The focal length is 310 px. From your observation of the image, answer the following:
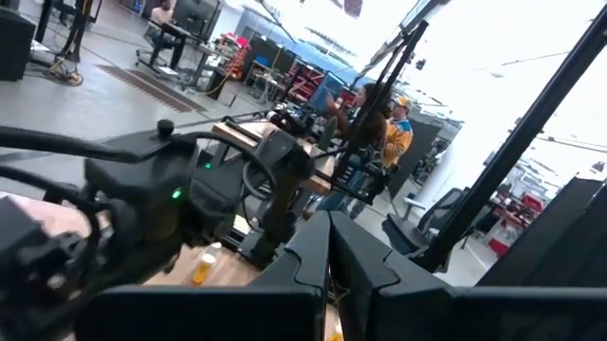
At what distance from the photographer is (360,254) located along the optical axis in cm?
7.2

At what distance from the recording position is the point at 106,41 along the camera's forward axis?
5.28 metres

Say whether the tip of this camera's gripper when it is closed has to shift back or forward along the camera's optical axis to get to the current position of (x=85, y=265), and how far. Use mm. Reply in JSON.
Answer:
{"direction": "forward", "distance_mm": 89}

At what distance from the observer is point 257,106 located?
18.182 ft

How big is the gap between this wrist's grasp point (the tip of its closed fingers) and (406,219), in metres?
3.09

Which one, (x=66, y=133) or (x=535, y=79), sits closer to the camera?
(x=66, y=133)

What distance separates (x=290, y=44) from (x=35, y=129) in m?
3.88

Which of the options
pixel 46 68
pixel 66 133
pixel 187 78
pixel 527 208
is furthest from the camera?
pixel 187 78

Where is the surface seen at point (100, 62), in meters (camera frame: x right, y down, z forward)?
(-2.971, -1.608, 4.399)

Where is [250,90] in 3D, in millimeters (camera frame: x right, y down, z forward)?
(-988, -1496, 5562)

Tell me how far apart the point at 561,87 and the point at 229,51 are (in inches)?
212.93

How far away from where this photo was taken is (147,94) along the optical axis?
4.16 m

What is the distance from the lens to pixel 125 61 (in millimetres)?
4904

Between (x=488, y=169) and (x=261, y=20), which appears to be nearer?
(x=488, y=169)

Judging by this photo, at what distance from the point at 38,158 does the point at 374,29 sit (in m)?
4.62

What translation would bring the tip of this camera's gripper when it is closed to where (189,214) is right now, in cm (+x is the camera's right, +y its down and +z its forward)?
(-9.7, 1.2, 11.9)

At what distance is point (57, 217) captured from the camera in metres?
0.41

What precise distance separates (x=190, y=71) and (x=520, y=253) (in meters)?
5.40

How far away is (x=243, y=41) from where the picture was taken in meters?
5.27

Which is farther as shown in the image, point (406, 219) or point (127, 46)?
point (127, 46)

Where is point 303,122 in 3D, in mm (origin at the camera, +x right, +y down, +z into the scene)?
(-9, -315, 1927)

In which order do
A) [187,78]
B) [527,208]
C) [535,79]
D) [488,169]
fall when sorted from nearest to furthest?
[488,169]
[535,79]
[527,208]
[187,78]

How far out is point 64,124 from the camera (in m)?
2.56

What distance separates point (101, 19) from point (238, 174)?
6.91 meters

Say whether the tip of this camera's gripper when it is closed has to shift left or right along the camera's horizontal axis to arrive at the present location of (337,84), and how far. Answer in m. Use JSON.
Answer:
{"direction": "right", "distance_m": 0.304}

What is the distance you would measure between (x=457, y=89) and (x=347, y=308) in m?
5.54

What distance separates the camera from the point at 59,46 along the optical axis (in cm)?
372.9
